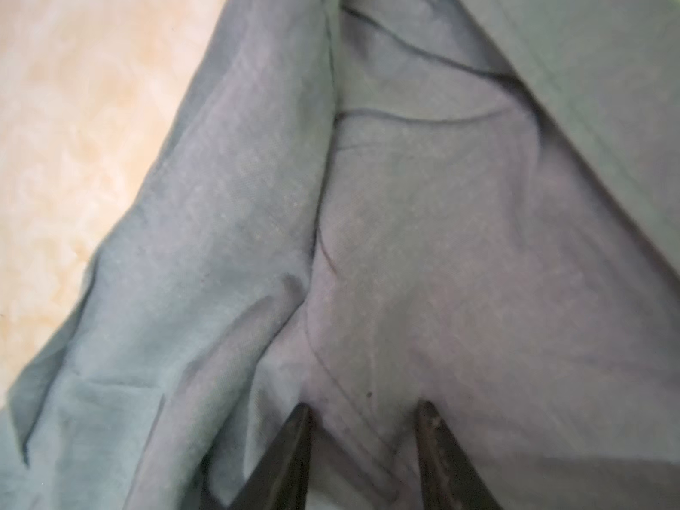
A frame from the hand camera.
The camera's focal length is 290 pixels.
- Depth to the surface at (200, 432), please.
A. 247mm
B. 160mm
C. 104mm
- C.
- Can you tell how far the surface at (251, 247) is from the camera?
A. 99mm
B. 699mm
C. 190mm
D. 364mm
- A.
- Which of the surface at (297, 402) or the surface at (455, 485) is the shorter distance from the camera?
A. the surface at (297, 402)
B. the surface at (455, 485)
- B.
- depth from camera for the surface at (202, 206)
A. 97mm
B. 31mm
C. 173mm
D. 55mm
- A.
